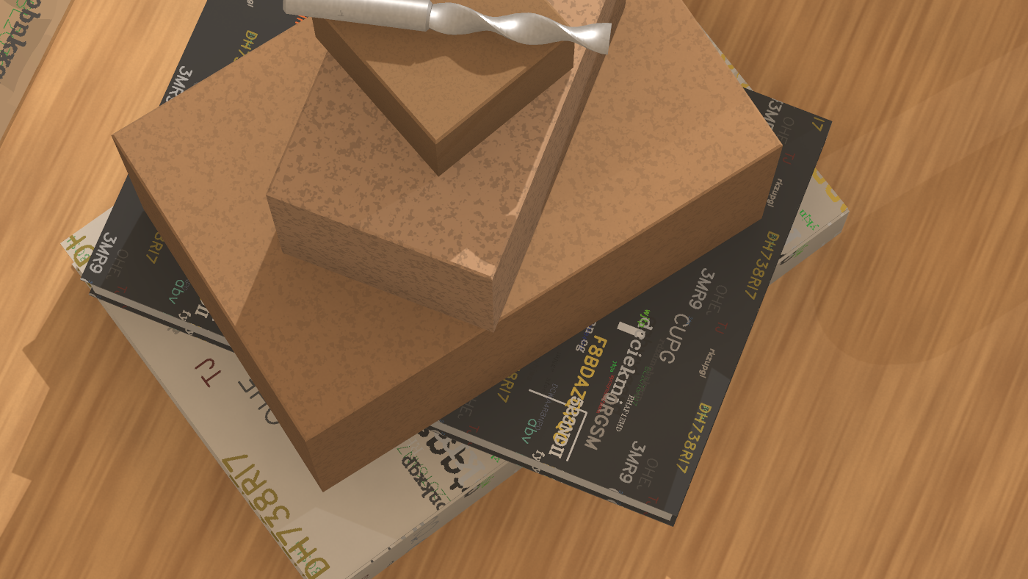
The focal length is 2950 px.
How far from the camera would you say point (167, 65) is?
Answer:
roughly 115.8cm
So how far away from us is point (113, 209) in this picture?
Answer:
roughly 108.7cm
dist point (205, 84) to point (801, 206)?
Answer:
roughly 24.2cm
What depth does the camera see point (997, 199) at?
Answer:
roughly 114.4cm
